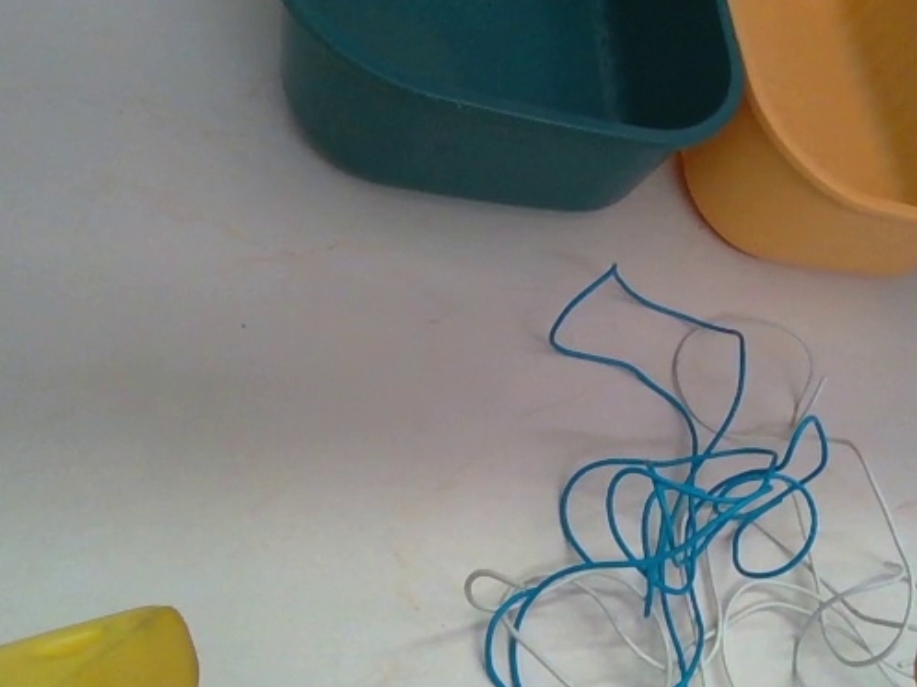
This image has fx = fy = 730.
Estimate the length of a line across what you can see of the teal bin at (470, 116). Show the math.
Actual size ≈ 15.7 cm
Opposite edges: (282, 71), (741, 71)
Size in the image = 741 - 282 = 459 px
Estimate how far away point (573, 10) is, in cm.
33.2
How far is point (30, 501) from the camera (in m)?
0.184
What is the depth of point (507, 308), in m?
0.262
